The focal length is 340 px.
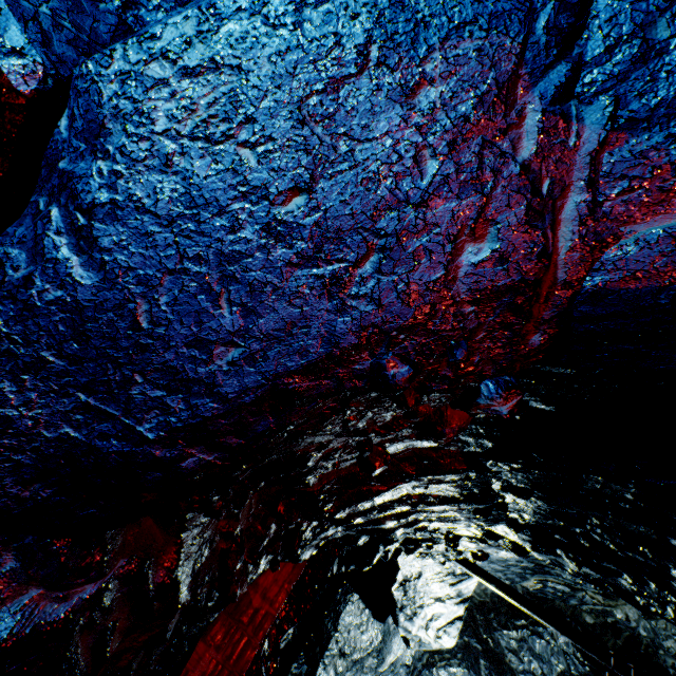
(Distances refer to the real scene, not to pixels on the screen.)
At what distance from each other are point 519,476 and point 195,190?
3.33m

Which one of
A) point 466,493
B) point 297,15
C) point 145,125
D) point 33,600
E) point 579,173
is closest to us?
point 297,15

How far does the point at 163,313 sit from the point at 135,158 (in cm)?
61

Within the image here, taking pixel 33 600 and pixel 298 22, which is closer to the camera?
pixel 298 22

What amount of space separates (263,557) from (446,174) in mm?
3417

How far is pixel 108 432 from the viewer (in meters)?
1.62

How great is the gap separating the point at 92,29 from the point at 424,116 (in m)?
1.76

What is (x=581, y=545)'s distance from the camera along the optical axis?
3.51 metres

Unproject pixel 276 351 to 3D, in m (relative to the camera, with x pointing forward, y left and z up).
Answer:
(1.51, 0.28, -0.06)

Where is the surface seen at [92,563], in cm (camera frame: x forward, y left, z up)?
(197, 143, -131)

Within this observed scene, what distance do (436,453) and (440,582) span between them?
6368mm

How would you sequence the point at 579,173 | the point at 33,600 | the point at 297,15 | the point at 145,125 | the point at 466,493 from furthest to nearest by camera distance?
1. the point at 466,493
2. the point at 33,600
3. the point at 579,173
4. the point at 145,125
5. the point at 297,15

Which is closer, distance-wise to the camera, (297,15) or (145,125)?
(297,15)

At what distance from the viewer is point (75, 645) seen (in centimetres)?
199

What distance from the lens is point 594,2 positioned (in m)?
1.22

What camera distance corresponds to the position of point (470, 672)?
10.7 metres

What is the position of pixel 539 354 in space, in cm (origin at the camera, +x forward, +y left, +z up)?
(172, -103, -8)

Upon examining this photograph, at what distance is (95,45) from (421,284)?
202cm

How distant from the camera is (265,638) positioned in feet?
13.6

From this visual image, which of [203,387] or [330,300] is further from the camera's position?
[203,387]

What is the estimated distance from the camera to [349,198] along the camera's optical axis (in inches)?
52.9

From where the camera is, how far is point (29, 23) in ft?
4.86

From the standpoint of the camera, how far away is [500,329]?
1.56 m
